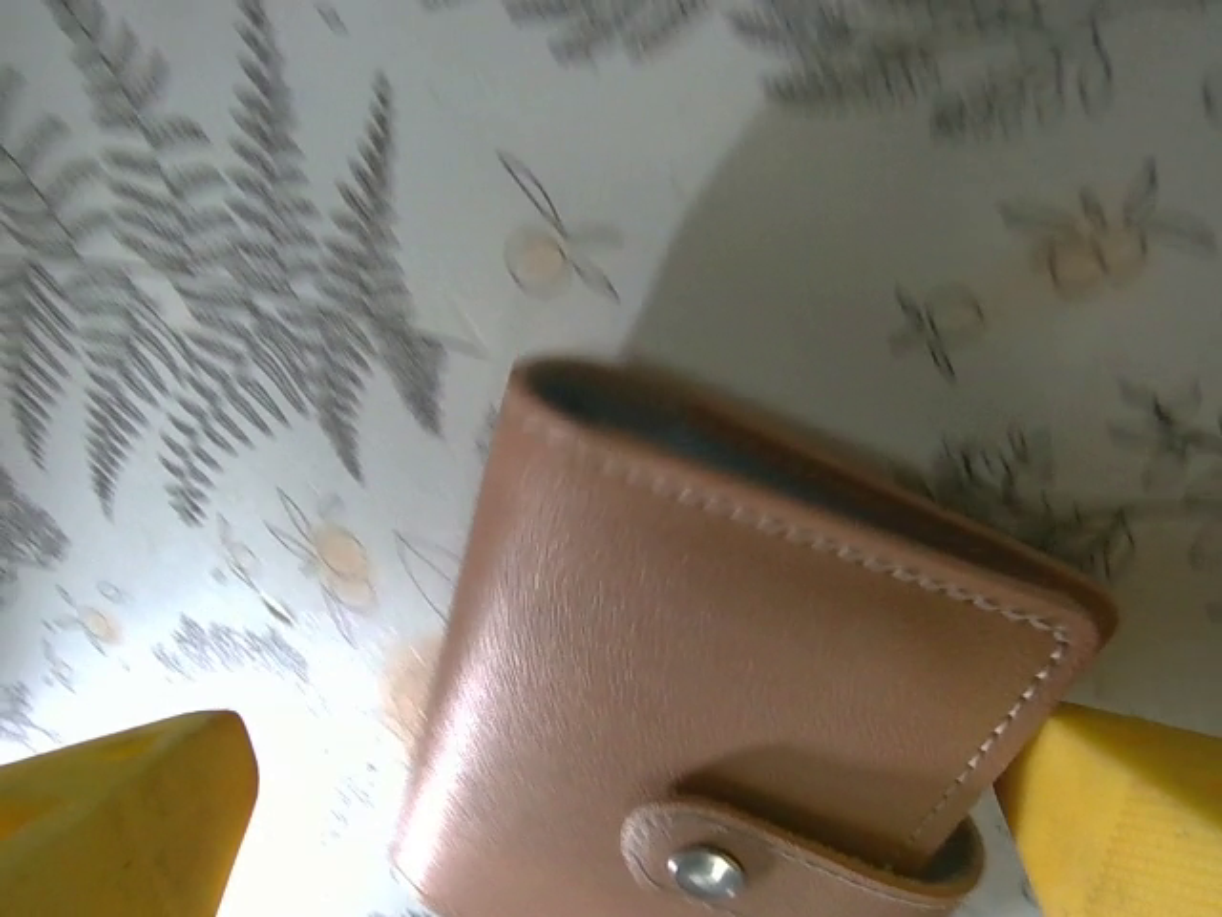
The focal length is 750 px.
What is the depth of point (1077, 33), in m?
0.07
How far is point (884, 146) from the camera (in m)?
0.08
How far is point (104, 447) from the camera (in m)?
0.14
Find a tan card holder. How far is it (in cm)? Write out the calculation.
Location: (739, 677)
Edges: (450, 620), (1008, 760)
Size in pixels = √((1008 − 450)² + (760 − 620)²) = 575 px
Actual size ≈ 6.7 cm
Distance from the camera = focal length × actual size ÷ size in pixels = 750 × 6.7 ÷ 575 = 8.7 cm
